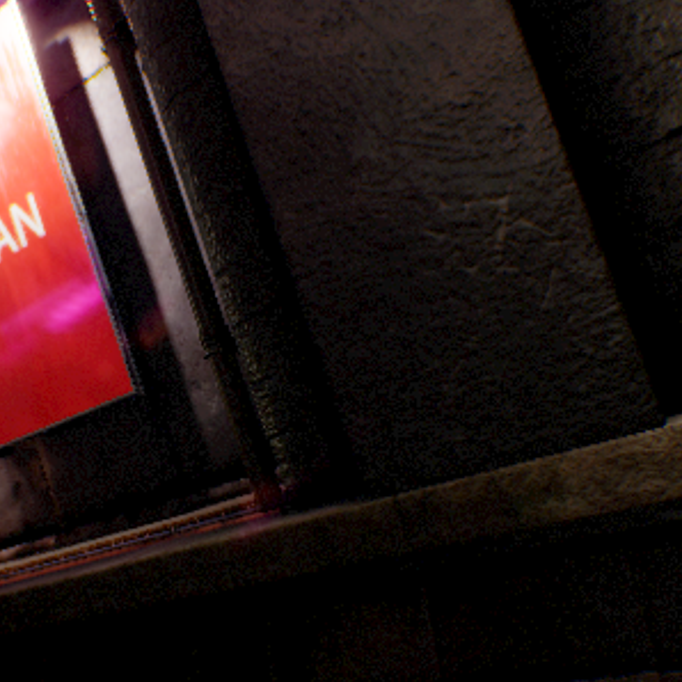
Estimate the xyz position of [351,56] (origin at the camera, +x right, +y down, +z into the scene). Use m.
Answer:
(0.01, -1.53, 4.21)

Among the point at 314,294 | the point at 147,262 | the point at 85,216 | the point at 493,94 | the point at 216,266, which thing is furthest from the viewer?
the point at 147,262

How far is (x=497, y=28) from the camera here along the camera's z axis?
396cm

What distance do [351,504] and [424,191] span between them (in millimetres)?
1783

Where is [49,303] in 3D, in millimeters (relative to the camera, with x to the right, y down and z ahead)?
(-3183, -410, 7543)

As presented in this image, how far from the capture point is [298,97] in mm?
4316

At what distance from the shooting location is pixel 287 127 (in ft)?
14.3

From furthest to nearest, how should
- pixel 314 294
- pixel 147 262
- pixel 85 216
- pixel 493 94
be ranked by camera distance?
pixel 147 262 → pixel 85 216 → pixel 314 294 → pixel 493 94

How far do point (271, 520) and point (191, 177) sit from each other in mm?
2399

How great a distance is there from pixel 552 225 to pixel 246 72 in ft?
6.38

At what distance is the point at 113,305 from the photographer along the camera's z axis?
7.29 m

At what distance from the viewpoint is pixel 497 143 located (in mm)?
3976

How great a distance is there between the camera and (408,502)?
4.13m

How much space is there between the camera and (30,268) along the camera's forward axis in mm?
7607

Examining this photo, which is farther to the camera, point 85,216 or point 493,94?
point 85,216

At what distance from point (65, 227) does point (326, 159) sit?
13.8 feet

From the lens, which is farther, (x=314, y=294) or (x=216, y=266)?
(x=216, y=266)

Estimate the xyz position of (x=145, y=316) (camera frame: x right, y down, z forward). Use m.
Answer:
(-2.21, -0.26, 7.92)

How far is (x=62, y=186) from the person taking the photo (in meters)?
7.41

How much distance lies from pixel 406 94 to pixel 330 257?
916mm

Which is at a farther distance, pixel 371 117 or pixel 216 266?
pixel 216 266

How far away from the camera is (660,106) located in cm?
412

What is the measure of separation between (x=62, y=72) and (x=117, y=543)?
210 inches
